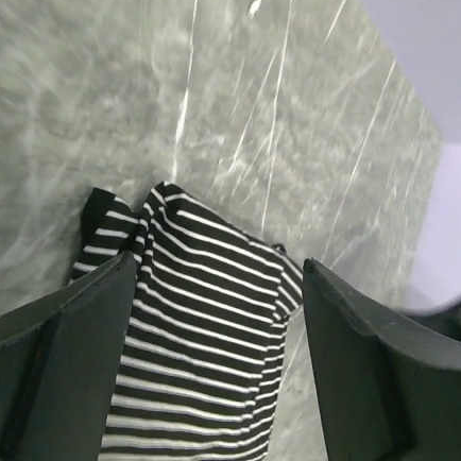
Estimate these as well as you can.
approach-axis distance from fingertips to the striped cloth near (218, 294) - 57 millimetres
